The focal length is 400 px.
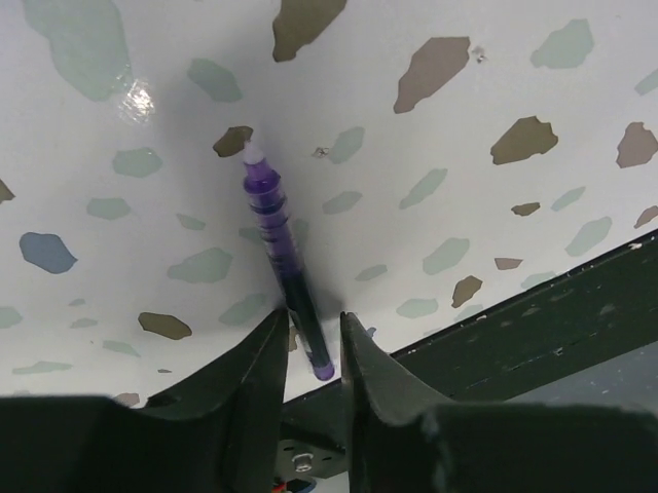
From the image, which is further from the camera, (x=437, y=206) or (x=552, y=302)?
(x=552, y=302)

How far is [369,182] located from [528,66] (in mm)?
47

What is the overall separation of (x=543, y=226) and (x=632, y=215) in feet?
0.124

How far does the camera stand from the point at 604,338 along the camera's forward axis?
0.708 feet

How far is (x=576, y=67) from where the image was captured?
0.097 m

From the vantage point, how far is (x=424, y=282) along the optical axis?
0.499 feet

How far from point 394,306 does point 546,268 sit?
6.4 cm

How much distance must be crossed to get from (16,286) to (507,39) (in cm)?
14.3

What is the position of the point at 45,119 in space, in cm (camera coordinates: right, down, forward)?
(-6.0, -2.7, 8.1)

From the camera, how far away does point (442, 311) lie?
17.1 centimetres

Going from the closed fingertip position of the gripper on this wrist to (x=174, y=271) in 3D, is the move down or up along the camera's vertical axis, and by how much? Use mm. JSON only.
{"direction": "up", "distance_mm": 18}

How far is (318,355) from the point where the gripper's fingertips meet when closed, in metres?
0.024

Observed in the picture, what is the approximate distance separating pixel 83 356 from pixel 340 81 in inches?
5.19

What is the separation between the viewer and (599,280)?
0.572 feet

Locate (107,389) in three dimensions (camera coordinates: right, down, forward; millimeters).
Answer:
(-94, 58, 163)

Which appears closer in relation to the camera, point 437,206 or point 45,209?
point 45,209

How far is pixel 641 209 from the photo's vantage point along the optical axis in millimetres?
145

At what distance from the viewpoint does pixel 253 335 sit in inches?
4.44

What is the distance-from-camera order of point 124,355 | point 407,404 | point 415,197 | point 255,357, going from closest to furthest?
1. point 407,404
2. point 255,357
3. point 415,197
4. point 124,355

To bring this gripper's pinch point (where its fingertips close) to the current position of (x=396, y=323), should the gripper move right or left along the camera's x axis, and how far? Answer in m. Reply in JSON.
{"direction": "right", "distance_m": 0.034}

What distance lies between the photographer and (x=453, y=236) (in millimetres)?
136

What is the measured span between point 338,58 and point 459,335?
14.1 centimetres

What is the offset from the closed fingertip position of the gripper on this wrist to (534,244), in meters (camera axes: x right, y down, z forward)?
(0.082, -0.026, 0.000)

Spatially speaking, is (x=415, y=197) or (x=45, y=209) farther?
(x=415, y=197)

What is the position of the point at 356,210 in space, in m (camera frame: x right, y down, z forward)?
(0.006, -0.012, 0.117)

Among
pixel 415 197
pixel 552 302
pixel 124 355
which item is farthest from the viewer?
pixel 552 302

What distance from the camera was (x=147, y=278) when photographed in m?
0.121
